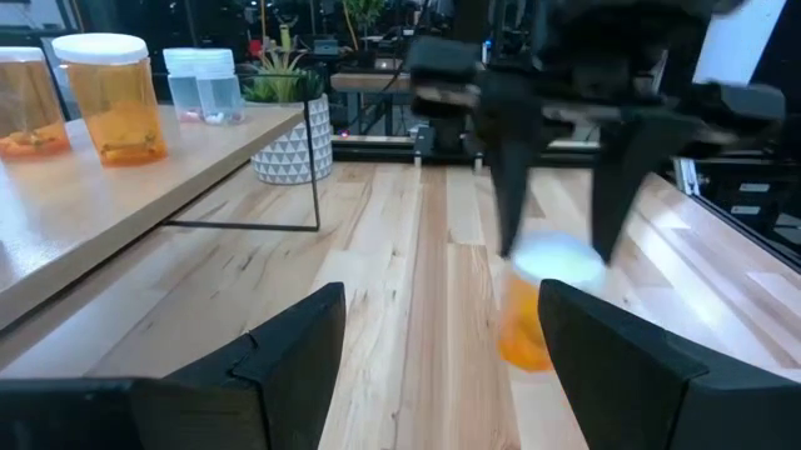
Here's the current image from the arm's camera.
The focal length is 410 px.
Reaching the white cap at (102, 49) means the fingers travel 0.189 m left, 0.075 m up and 0.161 m forward.
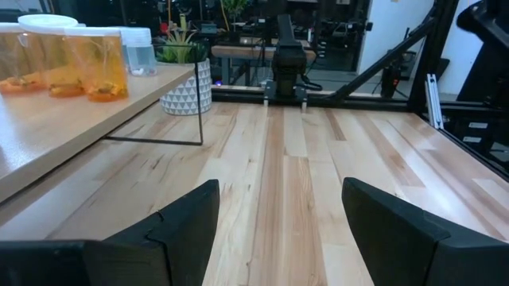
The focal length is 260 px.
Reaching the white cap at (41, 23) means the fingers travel 0.212 m left, 0.082 m up and 0.166 m forward.
